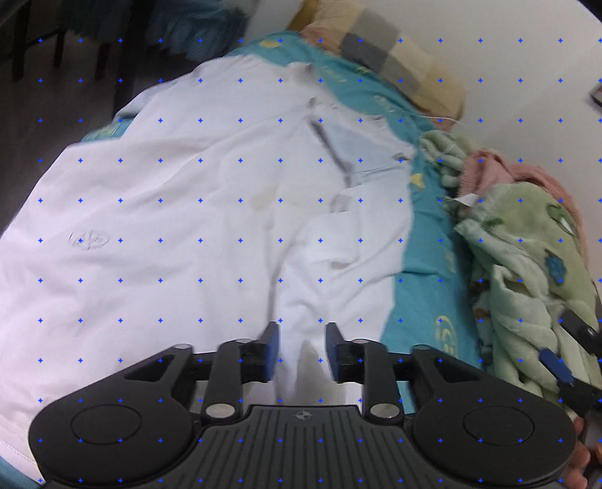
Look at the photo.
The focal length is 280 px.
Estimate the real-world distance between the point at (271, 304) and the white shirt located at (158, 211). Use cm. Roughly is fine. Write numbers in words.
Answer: Twelve centimetres.
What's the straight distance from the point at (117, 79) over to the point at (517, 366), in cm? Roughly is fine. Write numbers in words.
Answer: One hundred seventeen centimetres.
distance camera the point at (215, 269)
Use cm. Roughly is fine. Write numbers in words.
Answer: Twenty-one centimetres.
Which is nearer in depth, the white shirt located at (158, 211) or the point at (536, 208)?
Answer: The white shirt located at (158, 211).
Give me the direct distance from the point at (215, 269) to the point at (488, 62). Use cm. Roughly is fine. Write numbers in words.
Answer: One hundred forty-six centimetres.
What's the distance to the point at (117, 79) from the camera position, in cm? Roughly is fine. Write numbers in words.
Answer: Fifty-six centimetres.
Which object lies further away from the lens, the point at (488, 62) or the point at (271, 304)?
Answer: The point at (488, 62).
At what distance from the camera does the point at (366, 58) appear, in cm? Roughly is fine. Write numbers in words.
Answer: Seventy-five centimetres.
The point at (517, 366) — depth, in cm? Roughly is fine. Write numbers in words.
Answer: Thirty-two centimetres.
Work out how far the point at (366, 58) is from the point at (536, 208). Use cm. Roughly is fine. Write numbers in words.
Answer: Seventy-three centimetres.
